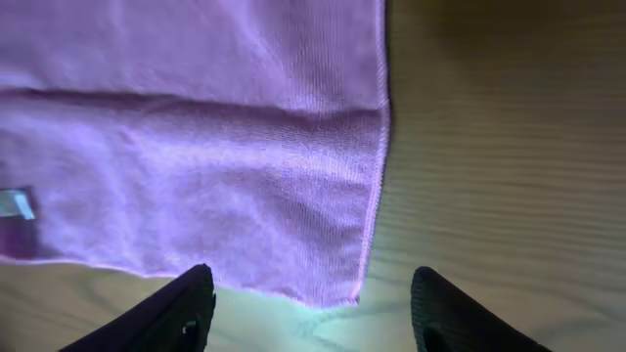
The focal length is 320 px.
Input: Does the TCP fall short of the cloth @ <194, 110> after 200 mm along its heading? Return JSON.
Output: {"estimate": false}
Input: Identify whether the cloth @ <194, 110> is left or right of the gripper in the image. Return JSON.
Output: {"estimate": "left"}
